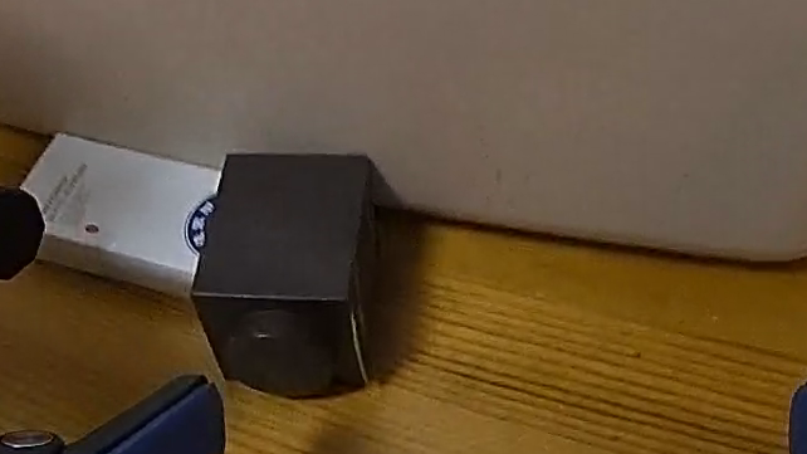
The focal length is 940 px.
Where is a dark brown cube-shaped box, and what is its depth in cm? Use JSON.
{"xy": [287, 274], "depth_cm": 17.9}
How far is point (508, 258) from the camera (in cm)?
22.1
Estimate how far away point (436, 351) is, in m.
0.204
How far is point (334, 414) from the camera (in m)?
0.191
